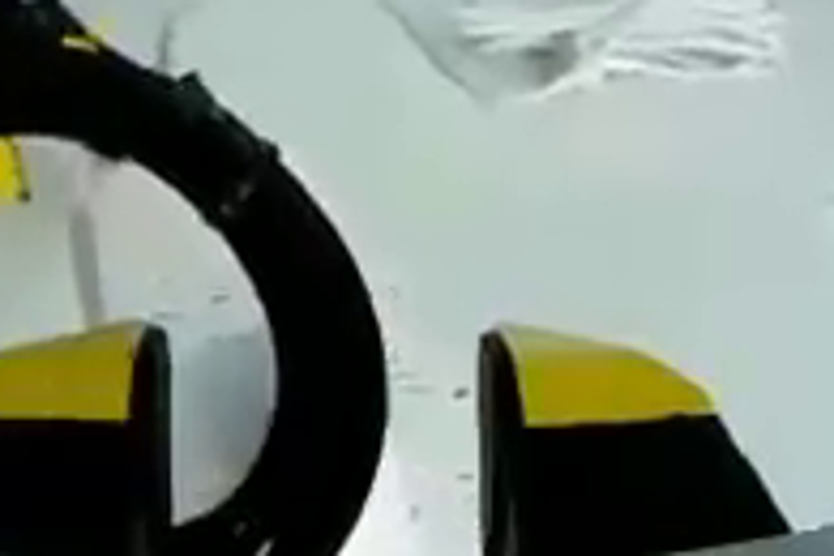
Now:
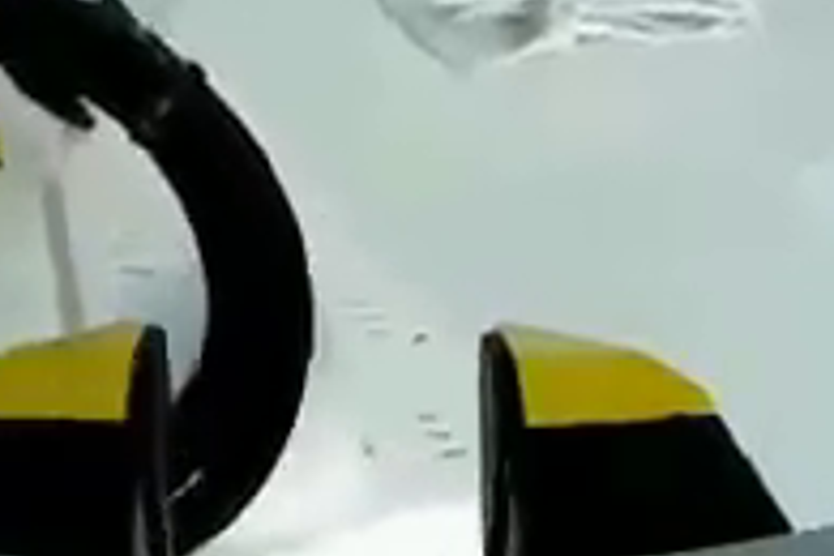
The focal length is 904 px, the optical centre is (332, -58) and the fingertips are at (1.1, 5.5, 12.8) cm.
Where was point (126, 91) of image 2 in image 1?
[196, 177]
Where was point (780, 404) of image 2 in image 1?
[801, 447]
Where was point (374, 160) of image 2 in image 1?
[398, 183]
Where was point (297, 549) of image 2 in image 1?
out of view
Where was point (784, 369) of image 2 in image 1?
[802, 404]
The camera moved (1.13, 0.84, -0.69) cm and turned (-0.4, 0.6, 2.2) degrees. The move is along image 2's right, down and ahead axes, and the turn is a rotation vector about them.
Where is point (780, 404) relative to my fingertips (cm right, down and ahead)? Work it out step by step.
Match in image 1: (801, 447)
Lens distortion: too large to triangulate
Depth by eye ≈ 23.4 cm
Right of the camera ≈ 14.3 cm
Down from the camera ≈ 14.7 cm
Offset = (right, down, depth) - fingertips = (14.3, 14.7, 23.4) - (1.1, 5.5, 12.8) = (13.2, 9.2, 10.6) cm
Would the fingertips close on that exact spot? no
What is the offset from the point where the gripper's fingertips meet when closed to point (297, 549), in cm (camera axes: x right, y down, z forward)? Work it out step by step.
Match in image 1: out of view, so can't triangulate
Depth by eye ≈ 18.0 cm
Right of the camera ≈ -0.8 cm
Down from the camera ≈ 14.5 cm
Offset = (right, down, depth) - fingertips = (-0.8, 14.5, 18.0) - (1.1, 5.5, 12.8) = (-1.9, 9.0, 5.2) cm
Would the fingertips close on that exact spot? no
